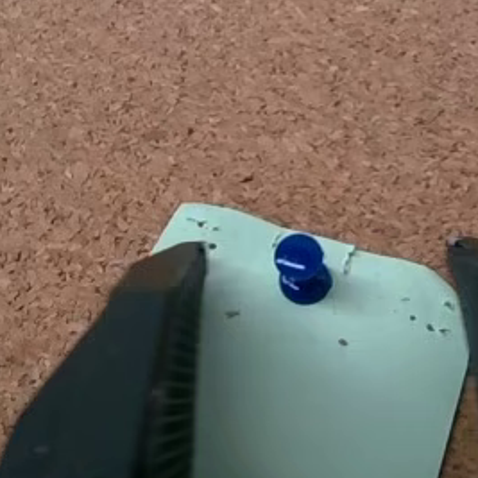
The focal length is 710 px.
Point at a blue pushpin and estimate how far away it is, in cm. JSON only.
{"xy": [299, 265], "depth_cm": 10.6}
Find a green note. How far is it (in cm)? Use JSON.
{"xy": [310, 434], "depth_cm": 9.5}
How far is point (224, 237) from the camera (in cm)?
11.5
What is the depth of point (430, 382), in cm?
9.8
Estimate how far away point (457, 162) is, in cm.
12.2
